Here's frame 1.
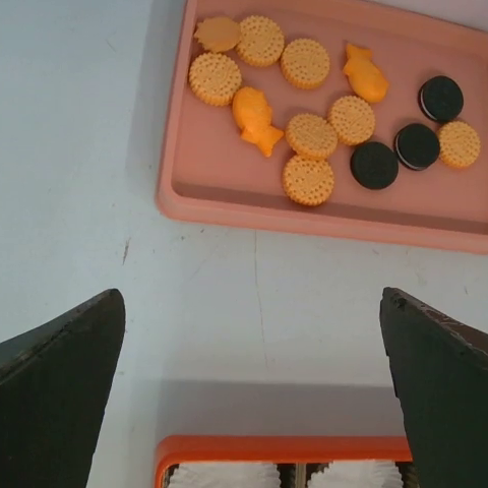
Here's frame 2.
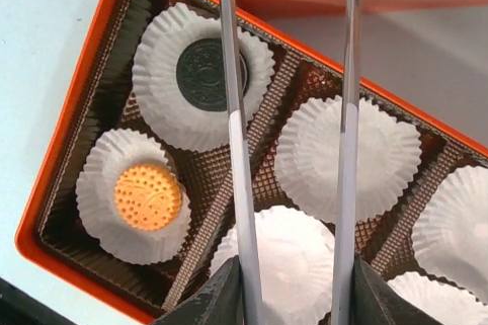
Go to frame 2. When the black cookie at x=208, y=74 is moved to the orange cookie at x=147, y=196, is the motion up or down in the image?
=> down
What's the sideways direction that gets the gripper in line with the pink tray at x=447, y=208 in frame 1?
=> right
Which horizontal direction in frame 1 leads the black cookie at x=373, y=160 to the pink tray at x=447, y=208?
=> right
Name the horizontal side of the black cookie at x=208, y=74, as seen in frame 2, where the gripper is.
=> right
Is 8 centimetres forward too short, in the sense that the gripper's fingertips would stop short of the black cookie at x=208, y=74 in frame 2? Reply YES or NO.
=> YES
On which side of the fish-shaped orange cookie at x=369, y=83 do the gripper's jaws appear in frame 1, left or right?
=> left
